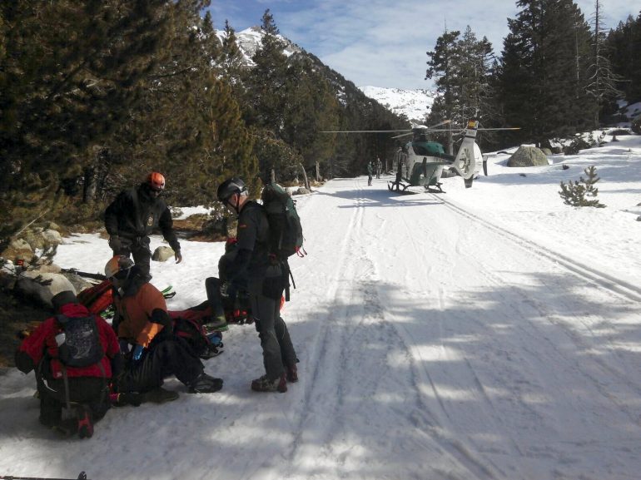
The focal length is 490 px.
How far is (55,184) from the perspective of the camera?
216 inches

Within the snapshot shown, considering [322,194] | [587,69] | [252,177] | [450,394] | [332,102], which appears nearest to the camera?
[450,394]

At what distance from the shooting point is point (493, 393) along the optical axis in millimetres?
4332

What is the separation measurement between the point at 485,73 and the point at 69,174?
63.2 m

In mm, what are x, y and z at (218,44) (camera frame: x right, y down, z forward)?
(-3200, -6138, 15289)

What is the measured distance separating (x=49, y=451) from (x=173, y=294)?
13.9 feet

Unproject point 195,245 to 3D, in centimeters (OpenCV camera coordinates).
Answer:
(-304, 14, 1184)

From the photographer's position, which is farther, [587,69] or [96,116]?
[587,69]

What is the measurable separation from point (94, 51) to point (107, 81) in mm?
928

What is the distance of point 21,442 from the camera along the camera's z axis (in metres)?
3.71

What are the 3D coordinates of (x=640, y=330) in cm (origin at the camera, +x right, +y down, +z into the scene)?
(363, 103, 553)

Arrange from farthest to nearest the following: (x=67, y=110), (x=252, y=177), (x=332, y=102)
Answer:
1. (x=332, y=102)
2. (x=252, y=177)
3. (x=67, y=110)

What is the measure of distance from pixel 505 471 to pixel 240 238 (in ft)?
8.78

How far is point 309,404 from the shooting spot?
4262 millimetres

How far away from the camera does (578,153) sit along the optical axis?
1486 inches

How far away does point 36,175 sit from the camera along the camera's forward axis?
5254 millimetres

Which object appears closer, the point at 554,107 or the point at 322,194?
the point at 322,194

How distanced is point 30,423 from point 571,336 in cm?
543

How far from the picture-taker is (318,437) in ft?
12.2

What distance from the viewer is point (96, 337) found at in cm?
384

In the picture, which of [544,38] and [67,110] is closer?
[67,110]

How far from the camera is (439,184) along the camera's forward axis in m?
22.2

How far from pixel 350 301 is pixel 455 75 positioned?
43.1 meters
